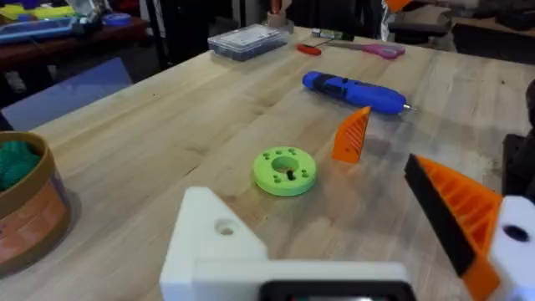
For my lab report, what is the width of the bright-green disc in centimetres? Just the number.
8.5

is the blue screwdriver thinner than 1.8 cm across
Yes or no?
No.

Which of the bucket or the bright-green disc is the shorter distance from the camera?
bucket

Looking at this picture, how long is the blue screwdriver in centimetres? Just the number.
21.6

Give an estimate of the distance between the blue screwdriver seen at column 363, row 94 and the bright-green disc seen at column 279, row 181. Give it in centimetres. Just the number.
27.0

